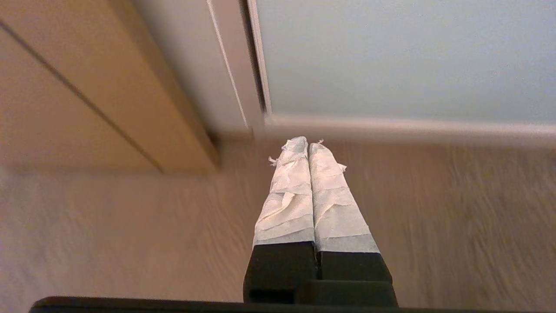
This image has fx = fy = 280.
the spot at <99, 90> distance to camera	45.3 cm
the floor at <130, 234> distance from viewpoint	73.4 cm
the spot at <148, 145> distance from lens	62.7 cm
